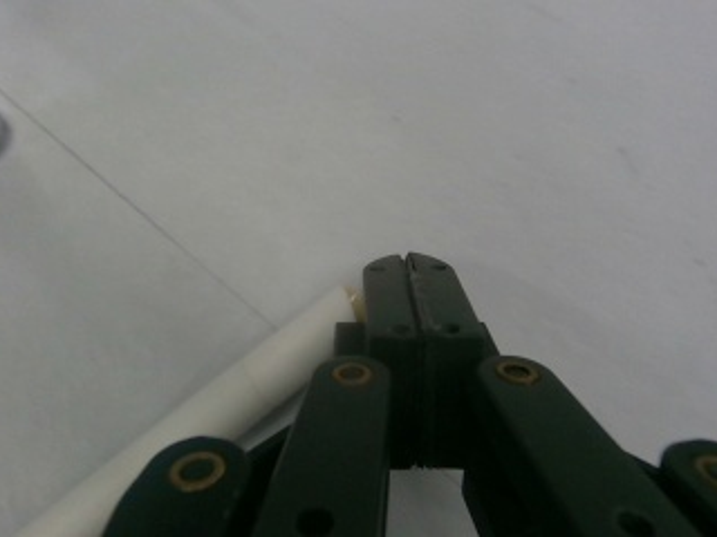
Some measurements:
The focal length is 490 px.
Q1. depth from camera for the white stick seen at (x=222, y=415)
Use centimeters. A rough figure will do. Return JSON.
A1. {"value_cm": 9}

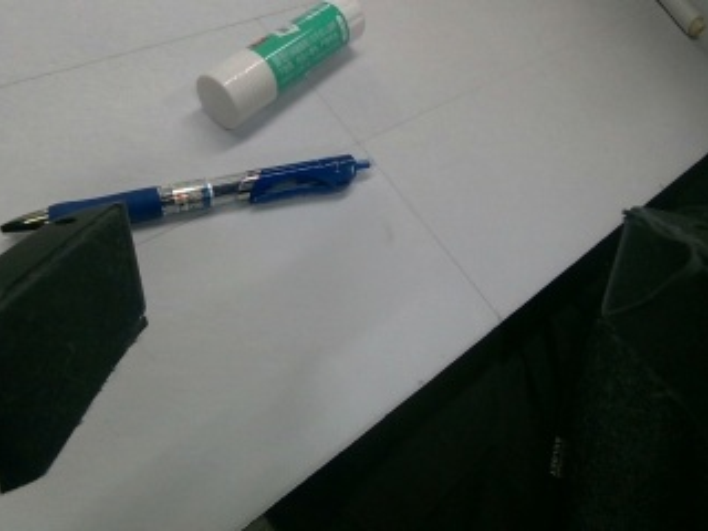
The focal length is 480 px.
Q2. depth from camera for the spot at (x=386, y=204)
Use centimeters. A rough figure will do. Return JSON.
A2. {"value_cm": 22}

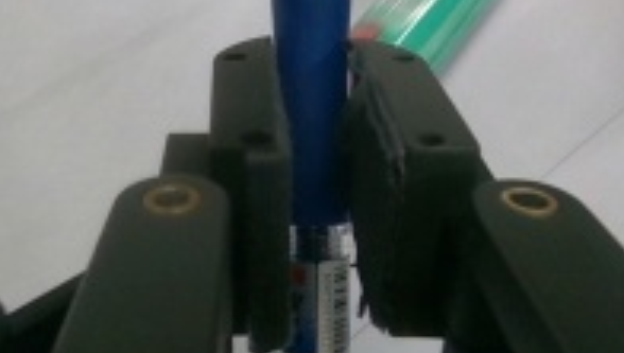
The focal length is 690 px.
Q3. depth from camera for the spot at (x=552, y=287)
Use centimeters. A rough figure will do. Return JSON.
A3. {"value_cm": 7}

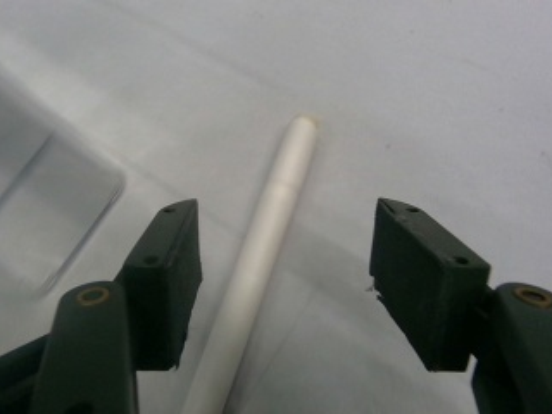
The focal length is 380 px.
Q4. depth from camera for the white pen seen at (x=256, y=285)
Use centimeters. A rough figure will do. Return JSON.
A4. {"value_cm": 14}

